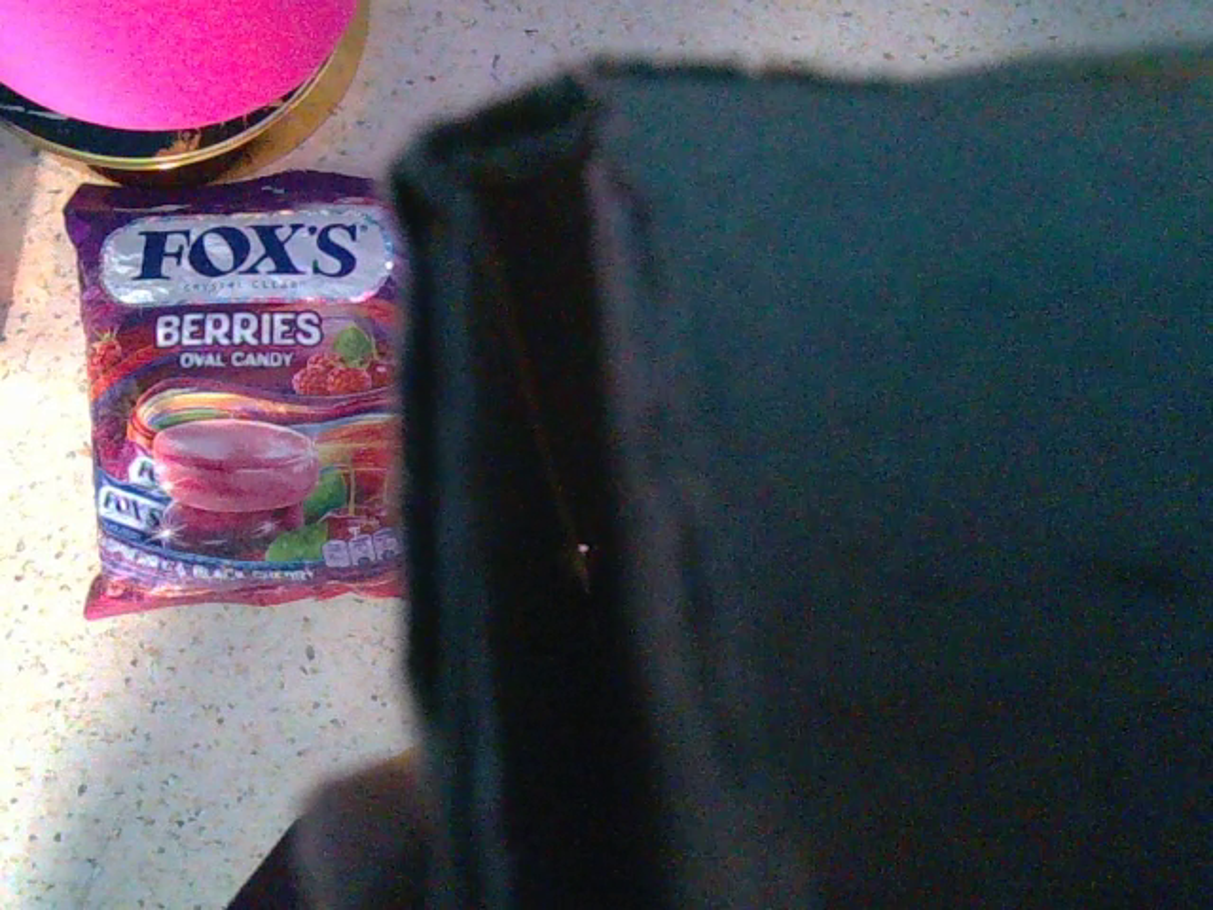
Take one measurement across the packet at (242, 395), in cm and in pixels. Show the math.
Actual size ~ 15.2 cm
Edge pixels: (231, 185), (253, 604)
Apparent size = sqrt((253 - 231)**2 + (604 - 185)**2) = 420 px
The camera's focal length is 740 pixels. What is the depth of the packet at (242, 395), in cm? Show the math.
Depth = focal length * actual size / apparent size = 740 * 15.2 / 420 = 26.8 cm
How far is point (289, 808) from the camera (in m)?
0.277
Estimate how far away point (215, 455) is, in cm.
24.2
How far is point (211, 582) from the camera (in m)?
0.247
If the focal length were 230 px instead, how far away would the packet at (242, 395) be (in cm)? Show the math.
Depth = focal length * actual size / apparent size = 230 * 15.2 / 420 = 8.3 cm
